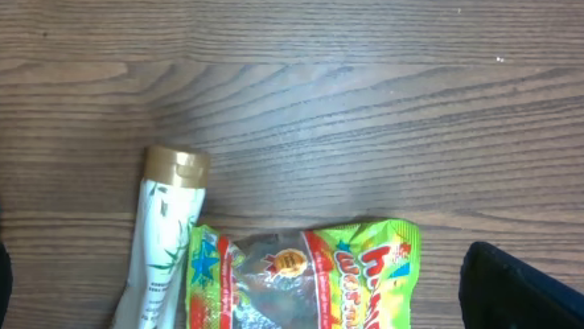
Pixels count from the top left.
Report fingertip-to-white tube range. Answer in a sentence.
The gap from the gripper tips to the white tube is around 21.4 centimeters.
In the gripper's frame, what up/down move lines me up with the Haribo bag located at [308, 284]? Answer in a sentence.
In the tool frame, the vertical correction needed to align with the Haribo bag located at [308, 284] is 17.1 centimeters down.
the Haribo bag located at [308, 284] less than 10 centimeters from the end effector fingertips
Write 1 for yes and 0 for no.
0
